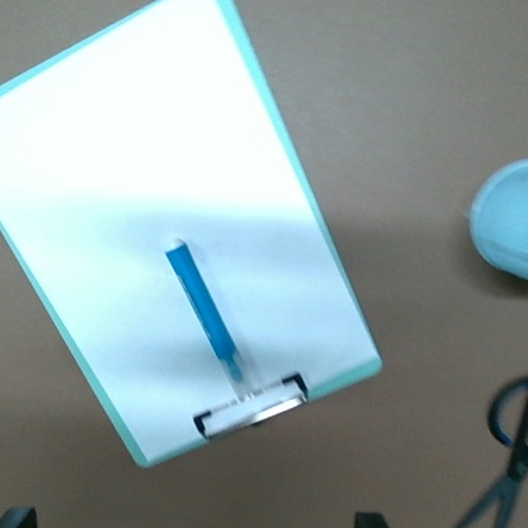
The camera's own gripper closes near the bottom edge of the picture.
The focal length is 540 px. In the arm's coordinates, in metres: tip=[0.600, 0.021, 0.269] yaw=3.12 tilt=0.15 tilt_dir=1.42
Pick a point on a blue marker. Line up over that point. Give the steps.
Blue marker: at (181, 261)
Spot straight below the gripper: (225, 315)
Error right in the picture ≈ -0.031 m
Error up in the picture ≈ 0.044 m
Picture right, in the arm's axes = (cos(yaw), sin(yaw)) = (cos(3.12), sin(3.12)) = (-1.000, 0.022)
Picture up, in the arm's axes = (-sin(yaw), cos(yaw)) = (-0.022, -1.000)
Move = error right × picture right + error up × picture up = -0.031 × (-1.000, 0.022) + 0.044 × (-0.022, -1.000) = (0.030, -0.045) m
Target = tip + move = (0.600, 0.021) + (0.030, -0.045) = (0.630, -0.024) m
Distance to move = √(0.030² + (-0.045)²) = 0.054 m
Lined up already (within 0.02 m)? 0.054 ≥ 0.02, so no
